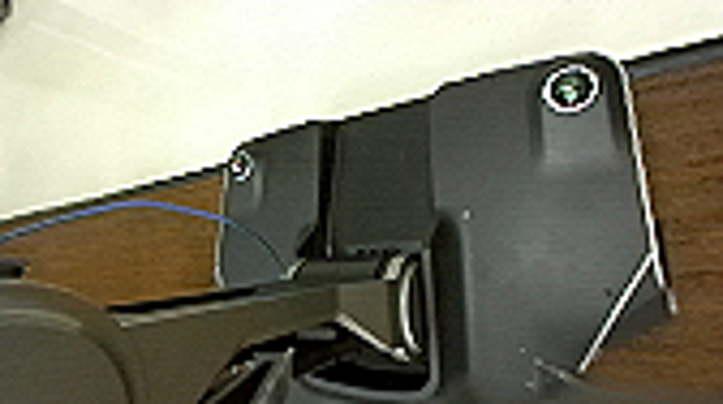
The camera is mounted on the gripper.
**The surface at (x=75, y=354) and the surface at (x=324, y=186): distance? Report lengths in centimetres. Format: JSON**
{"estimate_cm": 49.3}

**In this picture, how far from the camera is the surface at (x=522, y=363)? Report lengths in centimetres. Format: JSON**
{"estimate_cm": 41.8}

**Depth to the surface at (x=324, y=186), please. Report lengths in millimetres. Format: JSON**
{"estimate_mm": 633}

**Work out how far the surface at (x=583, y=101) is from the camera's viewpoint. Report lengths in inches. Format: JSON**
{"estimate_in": 17.1}

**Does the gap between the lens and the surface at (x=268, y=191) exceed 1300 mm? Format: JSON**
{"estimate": false}

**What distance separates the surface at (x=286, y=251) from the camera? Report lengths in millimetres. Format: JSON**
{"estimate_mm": 627}

